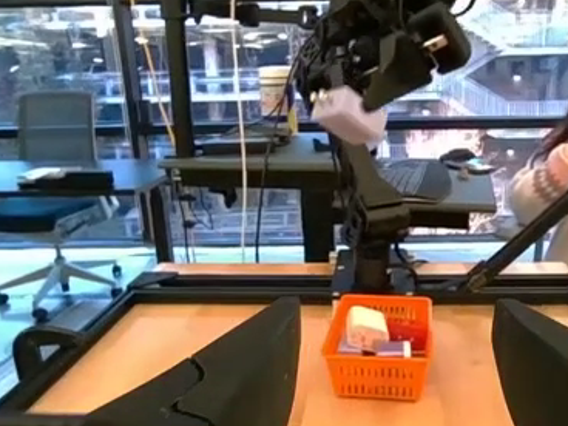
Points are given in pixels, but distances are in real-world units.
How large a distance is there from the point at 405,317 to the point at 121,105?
330.7 cm

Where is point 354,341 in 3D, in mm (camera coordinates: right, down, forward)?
(76, 138, 524)

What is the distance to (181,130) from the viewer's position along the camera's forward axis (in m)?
1.228

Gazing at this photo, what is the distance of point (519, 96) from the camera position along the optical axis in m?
3.331

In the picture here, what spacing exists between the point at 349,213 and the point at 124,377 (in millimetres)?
373

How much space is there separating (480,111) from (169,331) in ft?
10.492

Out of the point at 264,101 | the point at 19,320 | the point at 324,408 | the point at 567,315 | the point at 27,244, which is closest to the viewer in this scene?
the point at 324,408

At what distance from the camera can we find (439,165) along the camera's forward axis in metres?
1.330

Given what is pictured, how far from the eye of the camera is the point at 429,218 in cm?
104.8

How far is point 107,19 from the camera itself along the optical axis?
3431 mm

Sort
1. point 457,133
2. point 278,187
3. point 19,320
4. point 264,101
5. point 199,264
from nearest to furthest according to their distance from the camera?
point 199,264 → point 278,187 → point 264,101 → point 19,320 → point 457,133

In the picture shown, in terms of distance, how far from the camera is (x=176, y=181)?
4.139 feet

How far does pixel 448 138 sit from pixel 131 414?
3.532m

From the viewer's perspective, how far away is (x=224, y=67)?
11.074 feet

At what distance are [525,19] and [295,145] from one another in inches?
107.76

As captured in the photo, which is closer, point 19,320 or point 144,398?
point 144,398

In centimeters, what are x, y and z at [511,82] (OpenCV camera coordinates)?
(157.8, -90.7, 331.6)

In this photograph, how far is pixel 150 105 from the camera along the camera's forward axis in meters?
3.543

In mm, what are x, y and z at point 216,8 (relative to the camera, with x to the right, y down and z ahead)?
(-152, -478, 1215)

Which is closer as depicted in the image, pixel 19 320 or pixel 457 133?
pixel 19 320

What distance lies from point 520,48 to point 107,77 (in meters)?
2.795

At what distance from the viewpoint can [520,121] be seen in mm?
3307

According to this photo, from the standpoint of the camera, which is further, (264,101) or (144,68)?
(144,68)
